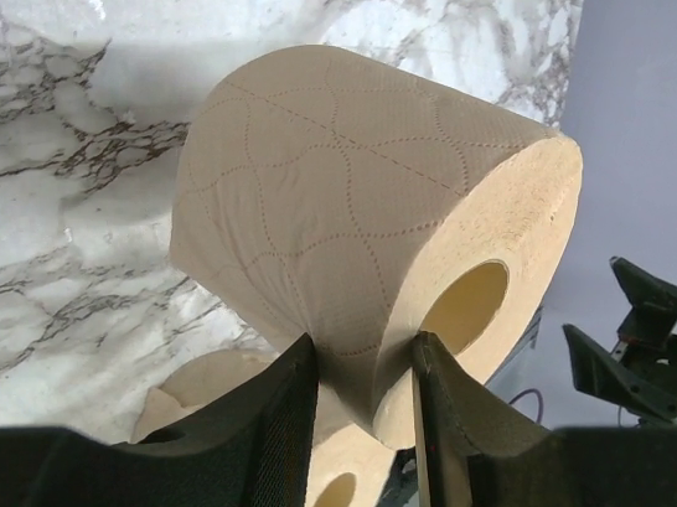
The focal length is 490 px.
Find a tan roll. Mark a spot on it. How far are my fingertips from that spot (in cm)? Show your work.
Where the fingertips would meet: pixel (366, 342), depth ~ 14.9 cm
Tan roll: pixel (365, 206), depth ~ 12.2 cm
Forward = object depth - fingertip depth = 12.2 - 14.9 = -2.7 cm
Right of the fingertips ~ 0.1 cm
Down from the fingertips ~ -3.7 cm
Distance = sqrt(forward**2 + right**2 + down**2) = sqrt((-2.7)**2 + 0.1**2 + (-3.7)**2) = 4.6 cm
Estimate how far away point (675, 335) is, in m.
0.494
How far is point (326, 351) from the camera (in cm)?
13.2
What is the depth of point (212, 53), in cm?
24.0
